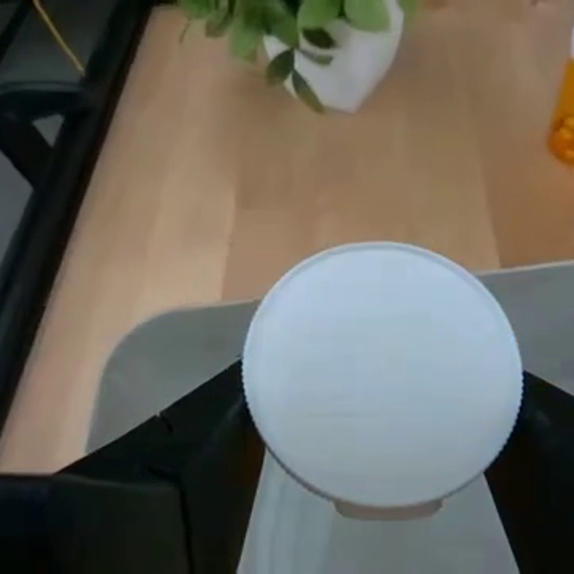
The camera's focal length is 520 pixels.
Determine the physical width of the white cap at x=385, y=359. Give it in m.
roughly 0.044 m

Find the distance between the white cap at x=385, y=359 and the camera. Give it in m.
0.082 m, roughly.

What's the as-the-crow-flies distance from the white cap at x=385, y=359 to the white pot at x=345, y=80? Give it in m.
Around 0.246 m.

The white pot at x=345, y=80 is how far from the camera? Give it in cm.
That's 29.1 cm.

